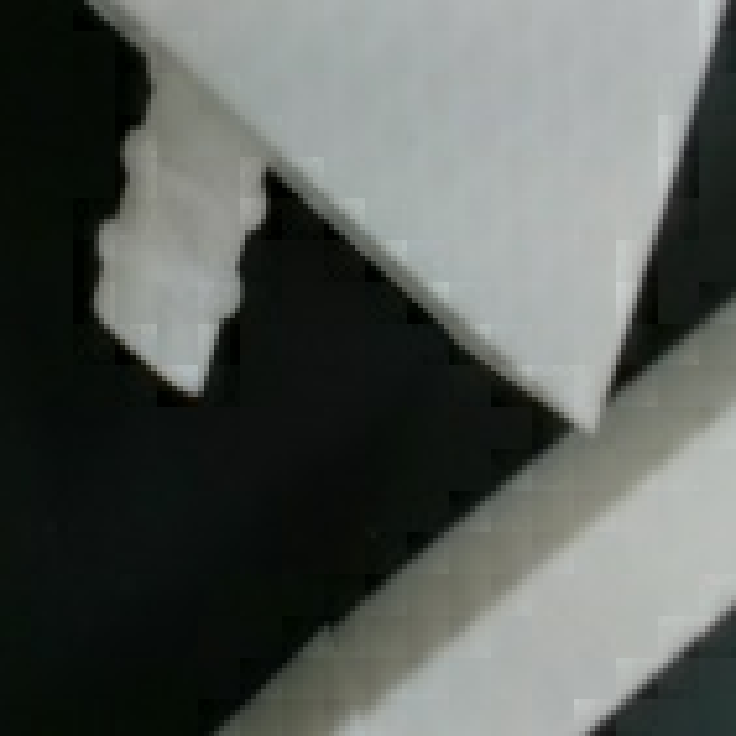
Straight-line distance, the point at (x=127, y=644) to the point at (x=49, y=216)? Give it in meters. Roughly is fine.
~0.05 meters
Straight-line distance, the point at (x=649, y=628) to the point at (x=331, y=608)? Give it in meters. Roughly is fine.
~0.06 meters
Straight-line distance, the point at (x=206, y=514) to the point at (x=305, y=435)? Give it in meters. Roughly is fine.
~0.02 meters
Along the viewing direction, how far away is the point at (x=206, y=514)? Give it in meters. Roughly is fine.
~0.17 meters
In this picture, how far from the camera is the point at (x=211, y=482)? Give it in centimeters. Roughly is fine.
~17 centimeters
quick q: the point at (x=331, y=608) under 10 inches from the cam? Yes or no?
Yes
